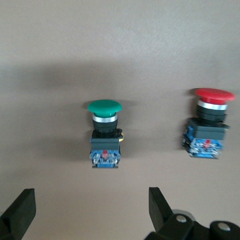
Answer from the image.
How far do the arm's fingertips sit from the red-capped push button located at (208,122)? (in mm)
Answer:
About 147 millimeters
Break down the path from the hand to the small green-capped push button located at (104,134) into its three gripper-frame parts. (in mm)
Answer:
12 millimeters right, then 37 millimeters up, then 63 millimeters forward
